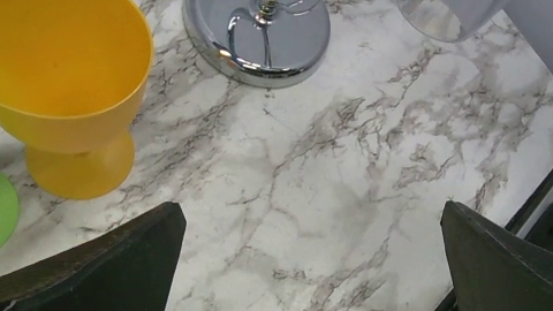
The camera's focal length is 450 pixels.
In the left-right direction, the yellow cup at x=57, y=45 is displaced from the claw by 15.6 centimetres to the left.
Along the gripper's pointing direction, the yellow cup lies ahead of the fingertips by 13.7 centimetres.
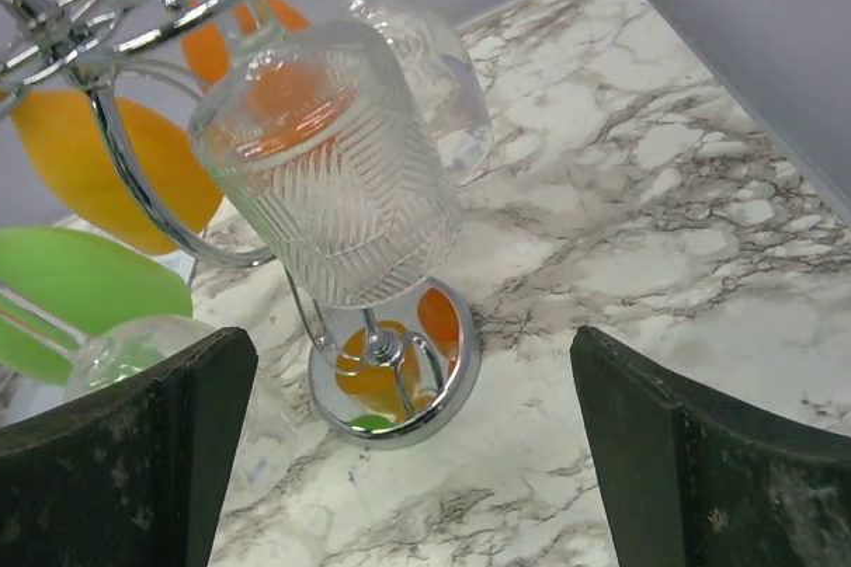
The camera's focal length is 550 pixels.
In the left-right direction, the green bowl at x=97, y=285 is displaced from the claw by 15.6 centimetres to the left.
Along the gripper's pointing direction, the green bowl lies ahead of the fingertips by 8.5 centimetres.
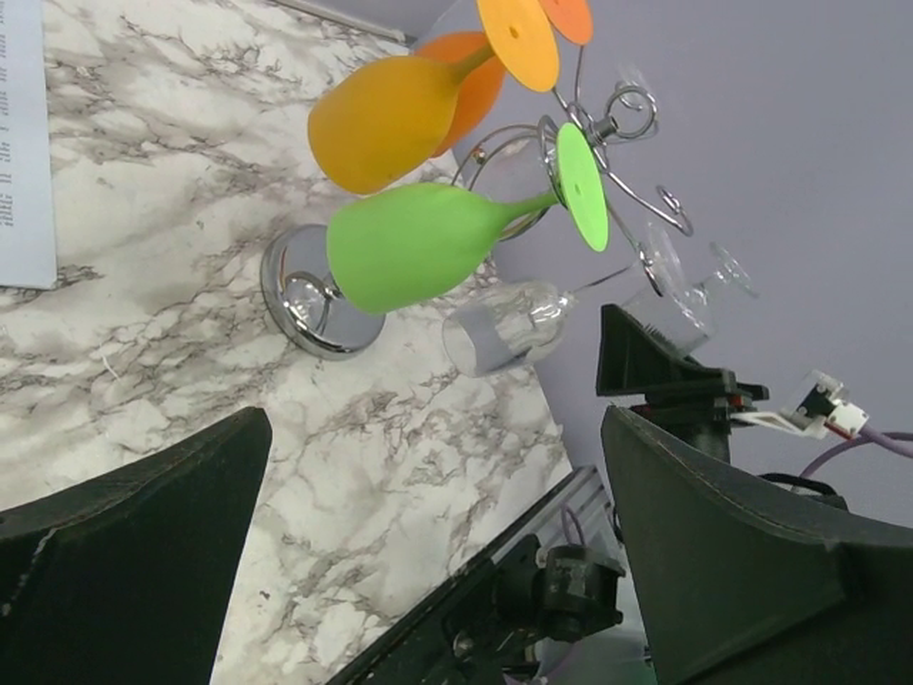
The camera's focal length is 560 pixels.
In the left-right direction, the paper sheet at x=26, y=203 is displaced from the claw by 31.2 centimetres to the left.
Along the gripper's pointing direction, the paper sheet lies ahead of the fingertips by 26.2 centimetres.
